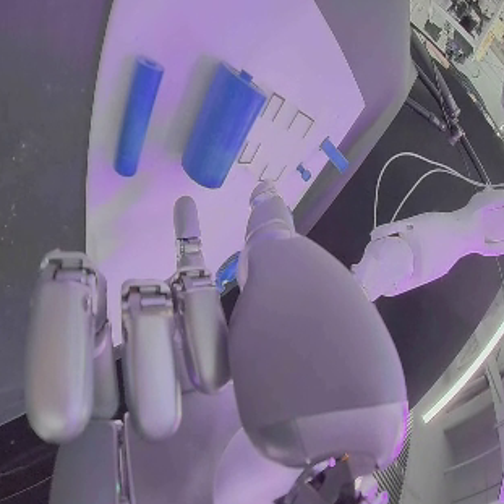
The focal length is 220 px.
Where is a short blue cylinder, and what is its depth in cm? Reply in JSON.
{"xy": [232, 102], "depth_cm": 11.3}
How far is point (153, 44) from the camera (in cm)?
8.2
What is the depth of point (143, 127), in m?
0.10
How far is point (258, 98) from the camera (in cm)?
11.4
